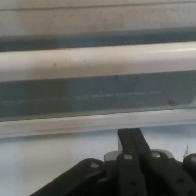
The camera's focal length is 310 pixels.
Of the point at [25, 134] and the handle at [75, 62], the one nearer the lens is the handle at [75, 62].
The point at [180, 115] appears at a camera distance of 47.1 cm.
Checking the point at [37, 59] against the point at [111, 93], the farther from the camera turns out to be the point at [111, 93].
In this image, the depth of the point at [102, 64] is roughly 23.3 cm.
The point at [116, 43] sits 28.7 cm from the camera.
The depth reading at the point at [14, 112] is 48.3 cm.
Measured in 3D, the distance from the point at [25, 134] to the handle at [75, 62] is 26.2 cm.
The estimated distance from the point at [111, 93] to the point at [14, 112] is 15.9 cm.
